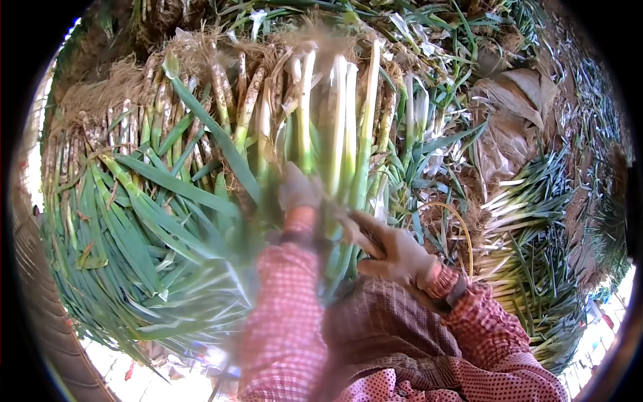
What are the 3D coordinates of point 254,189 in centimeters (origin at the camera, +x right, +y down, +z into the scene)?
(-17.0, -5.6, 44.9)

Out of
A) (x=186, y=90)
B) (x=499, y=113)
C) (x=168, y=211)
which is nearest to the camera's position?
(x=186, y=90)

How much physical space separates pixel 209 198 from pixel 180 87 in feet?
0.955

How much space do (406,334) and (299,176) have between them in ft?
1.301

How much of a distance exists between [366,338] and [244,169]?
0.461m

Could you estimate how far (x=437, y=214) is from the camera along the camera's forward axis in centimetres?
87.7

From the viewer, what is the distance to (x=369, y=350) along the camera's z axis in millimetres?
351

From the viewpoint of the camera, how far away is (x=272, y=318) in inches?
9.42

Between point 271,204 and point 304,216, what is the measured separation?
17.1 centimetres

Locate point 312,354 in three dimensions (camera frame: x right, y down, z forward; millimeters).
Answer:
(-20, 174, 212)

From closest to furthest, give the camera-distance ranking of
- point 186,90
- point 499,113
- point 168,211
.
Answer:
point 186,90, point 168,211, point 499,113

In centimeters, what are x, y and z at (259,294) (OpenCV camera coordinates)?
(-9.8, 11.5, 26.7)

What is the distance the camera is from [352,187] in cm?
44.3

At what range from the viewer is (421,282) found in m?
0.267

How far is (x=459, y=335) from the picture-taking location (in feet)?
0.806

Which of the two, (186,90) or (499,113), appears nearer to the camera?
(186,90)

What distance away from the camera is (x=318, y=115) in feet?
1.582

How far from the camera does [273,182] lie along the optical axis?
0.488 meters

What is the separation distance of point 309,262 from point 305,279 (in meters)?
0.029

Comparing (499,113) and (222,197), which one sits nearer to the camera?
(222,197)

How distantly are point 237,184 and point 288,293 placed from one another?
0.919 feet

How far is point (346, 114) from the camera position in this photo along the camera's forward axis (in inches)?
16.87
